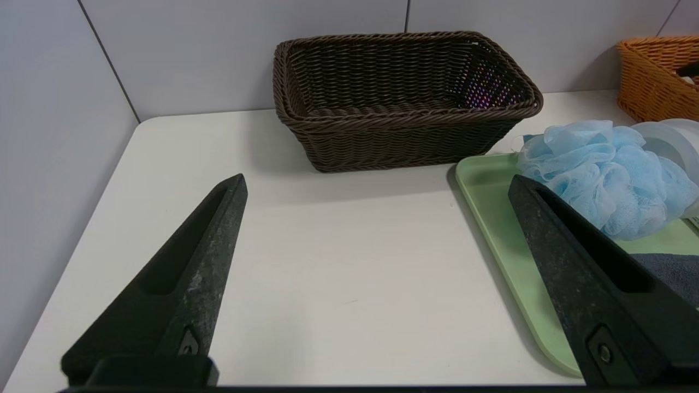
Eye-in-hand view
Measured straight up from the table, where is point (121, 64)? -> 87 millimetres
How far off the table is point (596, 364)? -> 220 millimetres
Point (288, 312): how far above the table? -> 0 millimetres
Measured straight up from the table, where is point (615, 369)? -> 225 millimetres
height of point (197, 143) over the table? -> 0 millimetres
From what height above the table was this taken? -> 301 millimetres
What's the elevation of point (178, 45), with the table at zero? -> 107 millimetres
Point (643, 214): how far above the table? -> 79 millimetres
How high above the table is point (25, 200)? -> 66 millimetres
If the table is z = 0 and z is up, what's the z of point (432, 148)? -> 35 millimetres
